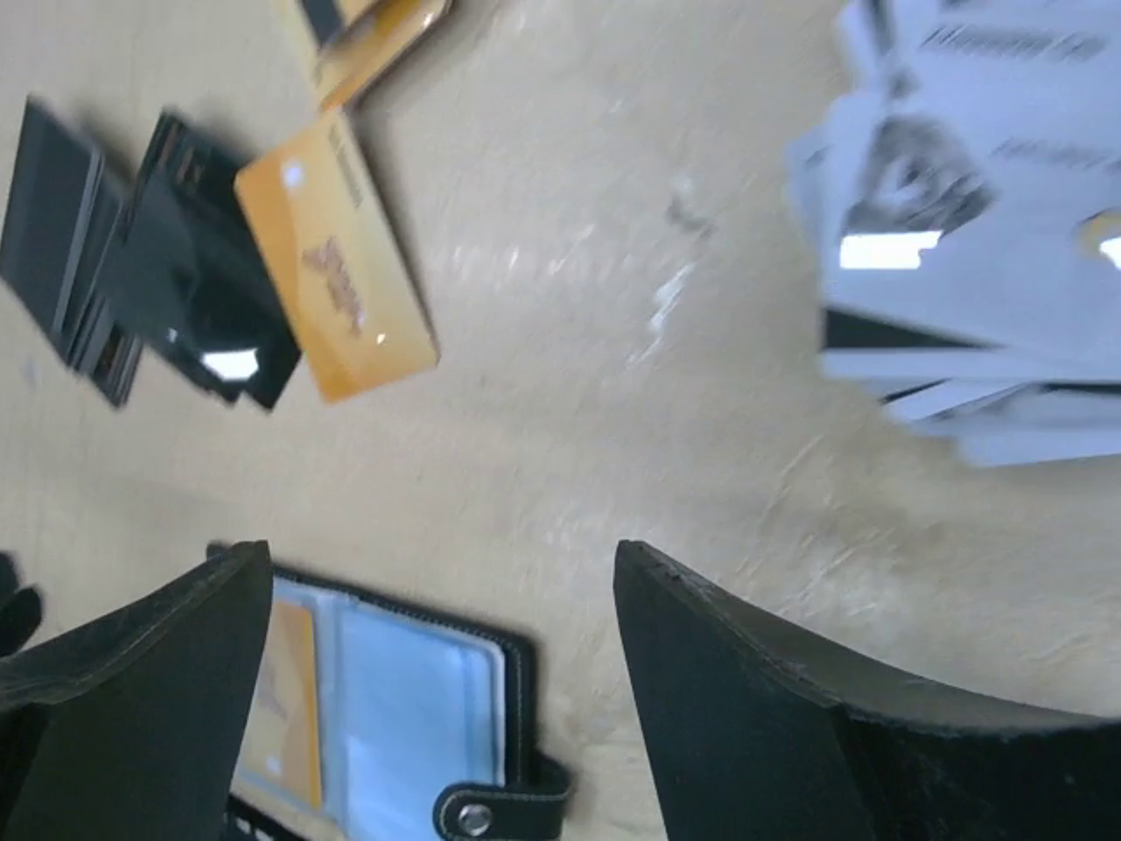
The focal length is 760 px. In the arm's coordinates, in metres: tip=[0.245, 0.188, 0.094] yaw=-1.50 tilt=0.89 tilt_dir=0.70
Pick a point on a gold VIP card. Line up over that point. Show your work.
Gold VIP card: pixel (307, 193)
Spot straight below the gripper: (617, 491)
Error right in the image ≈ -0.104 m
Error up in the image ≈ 0.090 m
Image right, in the arm's axes = (cos(yaw), sin(yaw)) = (cos(-1.50), sin(-1.50)) = (0.071, -0.997)
Image up, in the arm's axes = (-sin(yaw), cos(yaw)) = (0.997, 0.071)
Move = error right × image right + error up × image up = -0.104 × (0.071, -0.997) + 0.090 × (0.997, 0.071) = (0.082, 0.110) m
Target = tip + move = (0.245, 0.188) + (0.082, 0.110) = (0.327, 0.298) m
Distance to move = √(0.082² + 0.110²) = 0.137 m
Lined up to begin with (within 0.02 m)? 0.137 ≥ 0.02, so no
